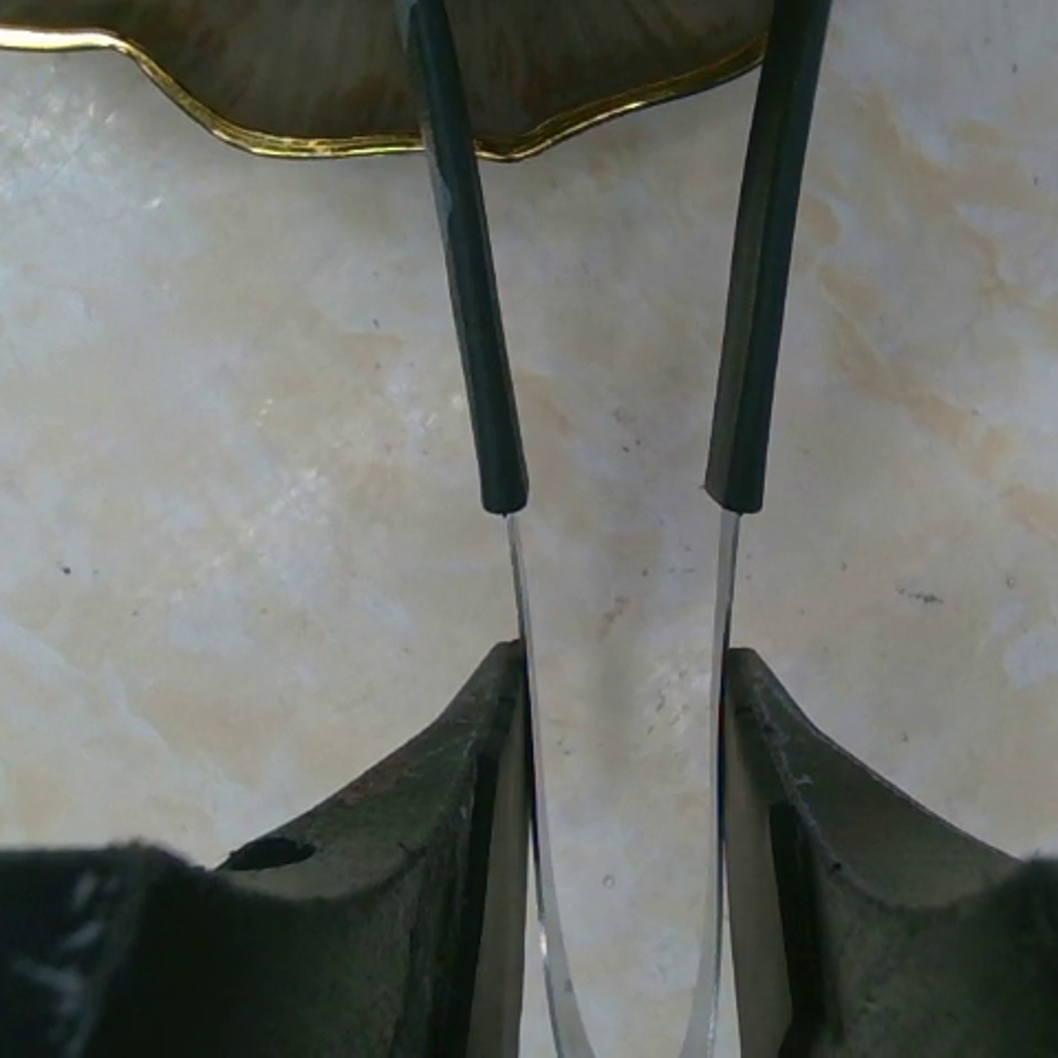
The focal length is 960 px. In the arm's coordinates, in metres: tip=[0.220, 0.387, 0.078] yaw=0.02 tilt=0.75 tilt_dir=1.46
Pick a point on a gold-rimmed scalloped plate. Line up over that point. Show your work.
Gold-rimmed scalloped plate: at (281, 71)
Where the gripper would land: (608, 593)
Gap right in the picture ~ -0.057 m
Gap up in the picture ~ 0.094 m
Picture right, in the arm's axes = (cos(yaw), sin(yaw)) = (cos(0.02), sin(0.02)) = (1.000, 0.020)
Picture up, in the arm's axes = (-sin(yaw), cos(yaw)) = (-0.020, 1.000)
Move = gap right * picture right + gap up * picture up = -0.057 * (1.000, 0.020) + 0.094 * (-0.020, 1.000) = (-0.059, 0.093) m
Target = tip + move = (0.220, 0.387) + (-0.059, 0.093) = (0.161, 0.480) m
Distance to move = sqrt((-0.059)**2 + 0.093**2) = 0.110 m
Lined up already (within 0.02 m)? 0.110 >= 0.02, so no
